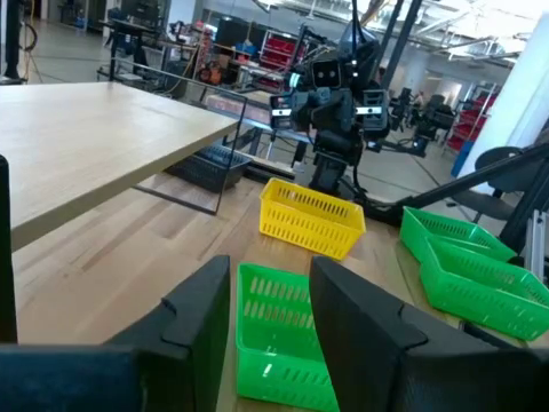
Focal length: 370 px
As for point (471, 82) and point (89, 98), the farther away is point (471, 82).
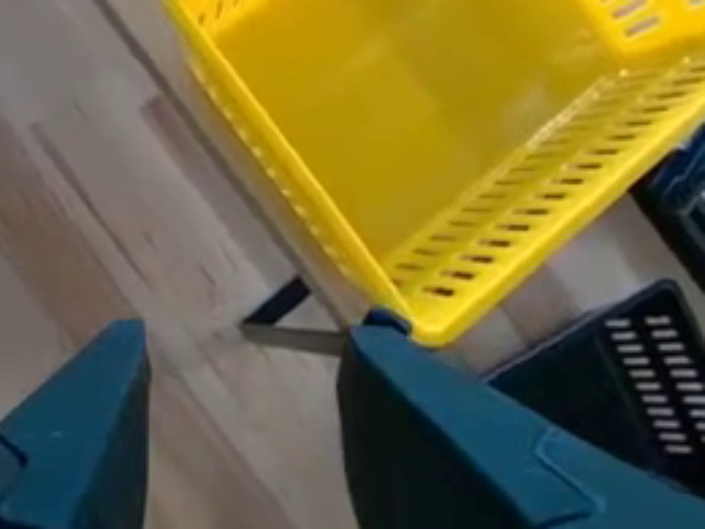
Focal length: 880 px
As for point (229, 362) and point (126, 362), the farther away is point (229, 362).
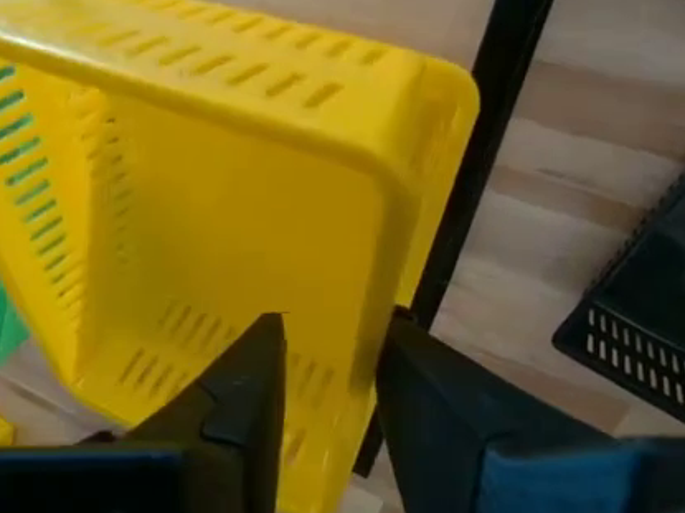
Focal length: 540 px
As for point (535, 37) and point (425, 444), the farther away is point (535, 37).
